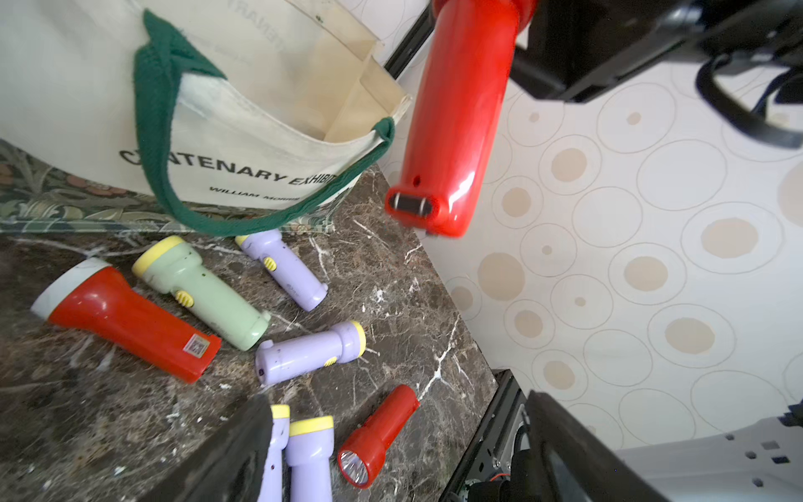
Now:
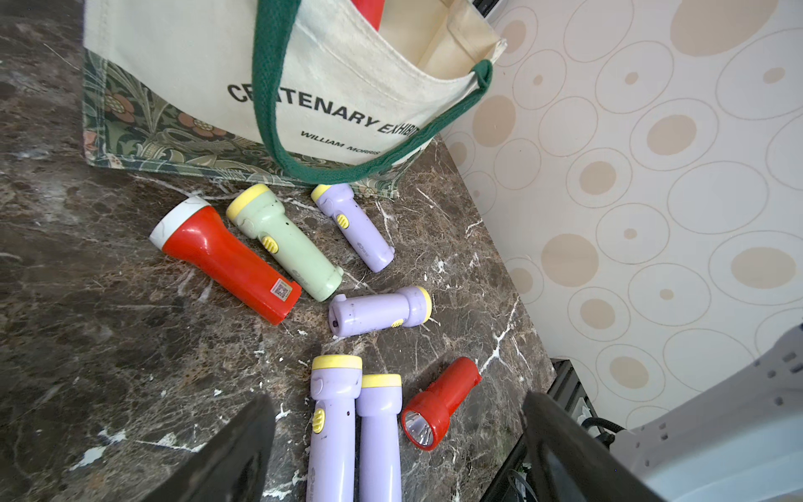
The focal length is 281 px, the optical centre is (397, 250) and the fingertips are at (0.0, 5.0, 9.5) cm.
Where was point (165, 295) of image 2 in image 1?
[53, 370]
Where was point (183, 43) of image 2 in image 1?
[61, 114]
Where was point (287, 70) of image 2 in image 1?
[179, 141]
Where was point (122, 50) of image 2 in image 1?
out of view
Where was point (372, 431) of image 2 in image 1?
[302, 480]
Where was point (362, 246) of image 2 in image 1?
[292, 287]
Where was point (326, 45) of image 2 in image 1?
[215, 119]
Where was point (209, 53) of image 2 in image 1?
[93, 124]
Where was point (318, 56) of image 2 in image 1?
[210, 128]
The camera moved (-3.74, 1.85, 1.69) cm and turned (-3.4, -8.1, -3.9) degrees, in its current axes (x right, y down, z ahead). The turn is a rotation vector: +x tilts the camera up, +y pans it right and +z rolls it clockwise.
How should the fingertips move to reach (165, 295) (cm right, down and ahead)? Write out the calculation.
Same point in image 1: (53, 370)
Lens distortion: small
Without the rotation = (53, 370) rotated by (3.4, 8.1, 3.9) degrees = (138, 317)
Disparity in x = 138 - 165 = -27 px
Pixels from centre = 138 - 397 = -259 px
Depth = (focal length * move right - pixels from centre * move ahead) / disparity = (281 * (-3.74) - (-259) * 1.69) / (-27) = (-1050.94 - (-437.71)) / (-27) = -613.23 / (-27) = 22.7 cm
Right of the camera ~ -18.7 cm
Down from the camera ~ 3.4 cm
From the fingertips = (right, down, depth) - fingertips = (-18.7, 3.4, 22.7) - (0.0, 5.0, 9.5) = (-18.7, -1.6, 13.2) cm
Between the fingers? no
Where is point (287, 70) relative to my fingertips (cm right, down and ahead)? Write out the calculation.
Same point in image 1: (179, 141)
Lens distortion: small, but non-square pixels can throw off triangulation
Depth by eye ~ 17.0 cm
Right of the camera ~ -6.7 cm
Down from the camera ~ -10.2 cm
From the fingertips = (right, down, depth) - fingertips = (-6.7, -10.2, 17.0) - (0.0, 5.0, 9.5) = (-6.7, -15.2, 7.5) cm
Between the fingers? no
